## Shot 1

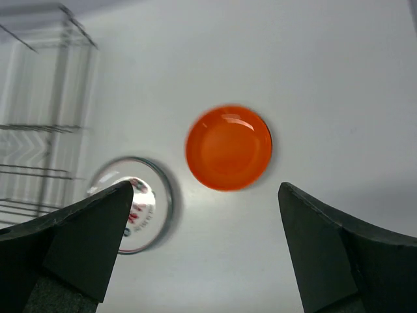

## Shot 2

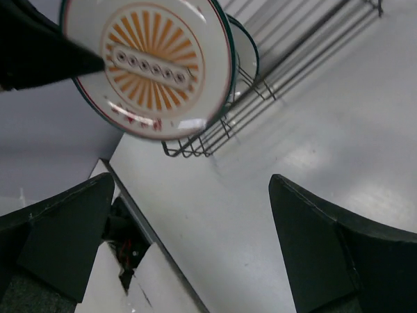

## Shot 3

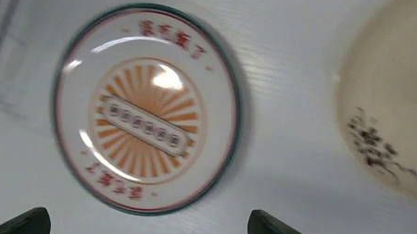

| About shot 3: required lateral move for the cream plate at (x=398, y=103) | Right |
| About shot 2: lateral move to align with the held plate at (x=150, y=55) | Left: 4 cm |
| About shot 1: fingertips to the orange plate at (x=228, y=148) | 32 cm |
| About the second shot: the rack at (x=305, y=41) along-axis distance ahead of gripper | 36 cm |
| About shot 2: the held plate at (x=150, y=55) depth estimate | 25 cm |
